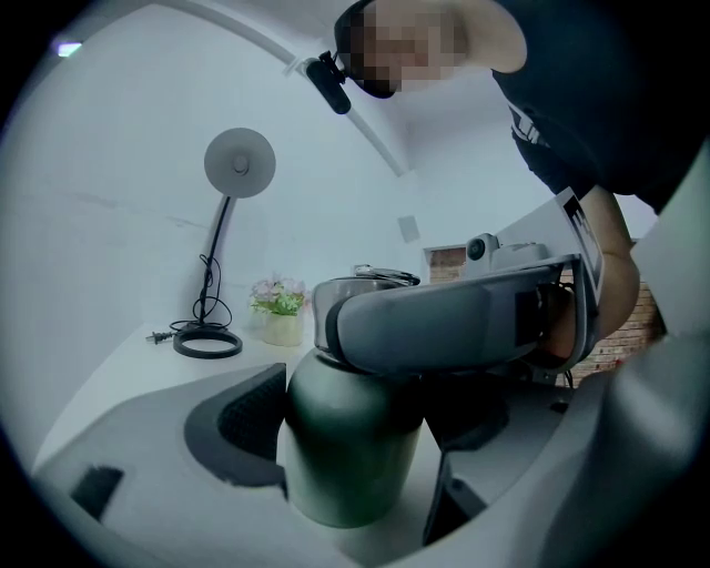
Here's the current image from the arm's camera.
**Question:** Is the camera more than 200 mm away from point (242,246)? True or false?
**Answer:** true

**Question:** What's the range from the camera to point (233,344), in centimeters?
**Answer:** 31.8

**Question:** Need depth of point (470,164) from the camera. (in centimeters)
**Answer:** 112.5

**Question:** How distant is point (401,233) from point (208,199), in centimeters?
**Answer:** 132.1

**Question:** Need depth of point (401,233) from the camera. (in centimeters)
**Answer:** 137.9

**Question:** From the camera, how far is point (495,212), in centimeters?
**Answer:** 102.6

